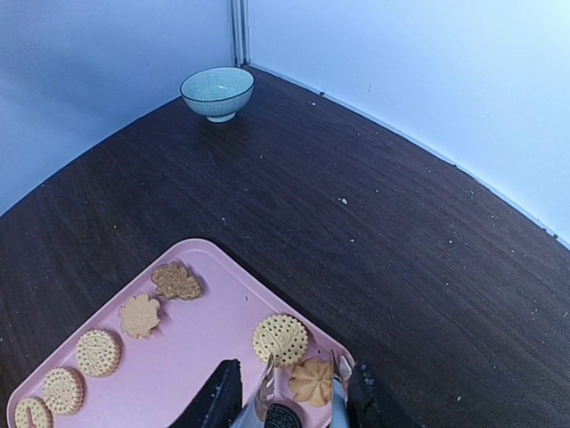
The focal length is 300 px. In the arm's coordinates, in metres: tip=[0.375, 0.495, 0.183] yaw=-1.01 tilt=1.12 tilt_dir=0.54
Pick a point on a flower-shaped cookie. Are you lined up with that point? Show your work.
Flower-shaped cookie: pixel (173, 280)
Where the gripper would land if lowered straight down: (289, 405)
Gap right in the image ≈ -0.110 m
Gap up in the image ≈ 0.108 m
Image right, in the arm's axes = (cos(yaw), sin(yaw)) = (cos(-1.01), sin(-1.01)) = (0.532, -0.847)
Image up, in the arm's axes = (-sin(yaw), cos(yaw)) = (0.847, 0.532)
Move = gap right * image right + gap up * image up = -0.110 * (0.532, -0.847) + 0.108 * (0.847, 0.532) = (0.033, 0.151) m
Target = tip + move = (0.375, 0.495) + (0.033, 0.151) = (0.408, 0.646) m
Distance to move = sqrt(0.033^2 + 0.151^2) = 0.155 m
Lined up (within 0.02 m)? 0.155 >= 0.02, so no
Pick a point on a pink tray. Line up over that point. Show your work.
Pink tray: pixel (165, 367)
Where the gripper would land if lowered straight down: (289, 405)
Gap right in the image ≈ -0.109 m
Gap up in the image ≈ 0.026 m
Image right, in the arm's axes = (cos(yaw), sin(yaw)) = (cos(-1.01), sin(-1.01)) = (0.532, -0.847)
Image up, in the arm's axes = (-sin(yaw), cos(yaw)) = (0.847, 0.532)
Move = gap right * image right + gap up * image up = -0.109 * (0.532, -0.847) + 0.026 * (0.847, 0.532) = (-0.036, 0.106) m
Target = tip + move = (0.375, 0.495) + (-0.036, 0.106) = (0.339, 0.601) m
Distance to move = sqrt((-0.036)^2 + 0.106^2) = 0.112 m
Lined up to begin with (within 0.02 m)? 0.112 >= 0.02, so no
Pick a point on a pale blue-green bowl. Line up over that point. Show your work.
Pale blue-green bowl: pixel (215, 93)
Where the gripper would land if lowered straight down: (289, 405)
Gap right in the image ≈ -0.115 m
Gap up in the image ≈ 0.416 m
Image right, in the arm's axes = (cos(yaw), sin(yaw)) = (cos(-1.01), sin(-1.01)) = (0.532, -0.847)
Image up, in the arm's axes = (-sin(yaw), cos(yaw)) = (0.847, 0.532)
Move = gap right * image right + gap up * image up = -0.115 * (0.532, -0.847) + 0.416 * (0.847, 0.532) = (0.291, 0.319) m
Target = tip + move = (0.375, 0.495) + (0.291, 0.319) = (0.666, 0.814) m
Distance to move = sqrt(0.291^2 + 0.319^2) = 0.432 m
Lined up to begin with (within 0.02 m)? 0.432 >= 0.02, so no
